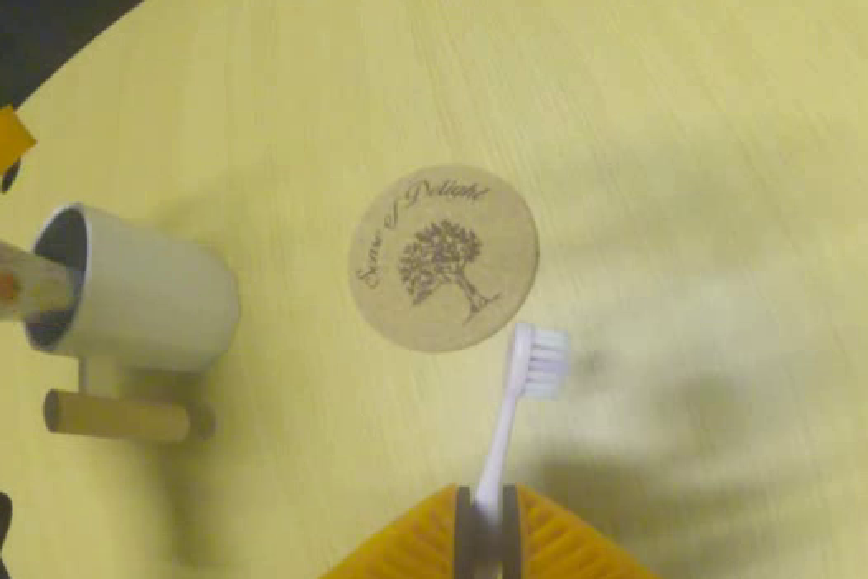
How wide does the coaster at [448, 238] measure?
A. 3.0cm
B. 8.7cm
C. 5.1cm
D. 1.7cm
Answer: B
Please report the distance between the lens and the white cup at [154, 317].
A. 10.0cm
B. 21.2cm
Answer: B
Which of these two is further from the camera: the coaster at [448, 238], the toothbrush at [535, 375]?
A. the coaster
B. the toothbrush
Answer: A
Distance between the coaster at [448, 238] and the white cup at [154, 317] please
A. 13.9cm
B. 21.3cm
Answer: A
